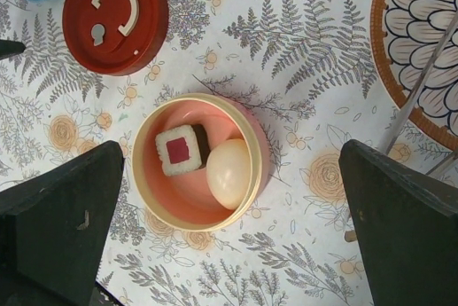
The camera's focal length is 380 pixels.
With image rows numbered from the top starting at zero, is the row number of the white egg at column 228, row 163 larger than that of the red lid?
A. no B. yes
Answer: B
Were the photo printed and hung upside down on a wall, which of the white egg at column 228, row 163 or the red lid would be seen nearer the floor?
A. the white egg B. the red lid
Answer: B
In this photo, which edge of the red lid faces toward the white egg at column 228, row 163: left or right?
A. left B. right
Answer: B
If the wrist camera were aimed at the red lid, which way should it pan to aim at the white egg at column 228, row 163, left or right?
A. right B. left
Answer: A
